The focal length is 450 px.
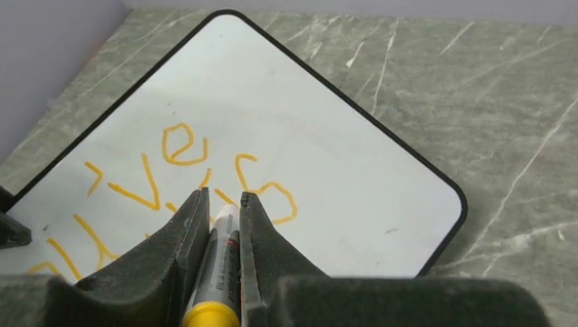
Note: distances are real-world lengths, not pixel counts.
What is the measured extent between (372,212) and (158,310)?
1.111 feet

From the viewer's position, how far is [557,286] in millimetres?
379

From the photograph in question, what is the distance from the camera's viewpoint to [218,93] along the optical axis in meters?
0.404

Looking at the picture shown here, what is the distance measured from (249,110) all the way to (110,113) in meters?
0.128

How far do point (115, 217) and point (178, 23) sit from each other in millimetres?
517

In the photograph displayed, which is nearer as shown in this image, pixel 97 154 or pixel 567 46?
pixel 97 154

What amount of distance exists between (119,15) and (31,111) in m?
0.270

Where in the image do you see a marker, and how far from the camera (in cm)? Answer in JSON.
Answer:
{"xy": [212, 314], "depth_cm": 8.0}

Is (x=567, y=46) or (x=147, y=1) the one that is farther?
(x=147, y=1)

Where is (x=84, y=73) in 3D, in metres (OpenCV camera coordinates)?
(-0.377, -0.167, 0.780)

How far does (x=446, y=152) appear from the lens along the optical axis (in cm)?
47.5

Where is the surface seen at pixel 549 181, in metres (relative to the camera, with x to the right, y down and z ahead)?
(0.234, 0.016, 0.428)

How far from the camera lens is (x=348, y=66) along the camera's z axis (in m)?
0.587

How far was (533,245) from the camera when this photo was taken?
0.401 metres

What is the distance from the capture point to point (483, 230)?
0.421m

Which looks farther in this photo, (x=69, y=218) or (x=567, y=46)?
(x=567, y=46)

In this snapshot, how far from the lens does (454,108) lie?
19.79 inches

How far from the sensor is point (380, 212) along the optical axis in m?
0.389
